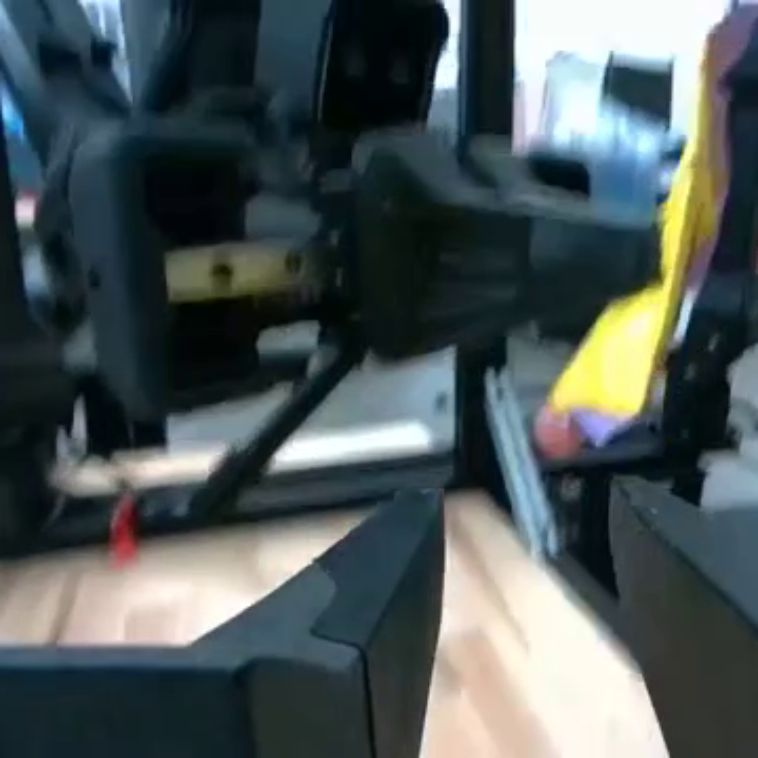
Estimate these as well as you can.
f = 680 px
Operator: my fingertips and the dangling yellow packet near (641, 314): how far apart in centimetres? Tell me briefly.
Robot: 6.9 cm, roughly.
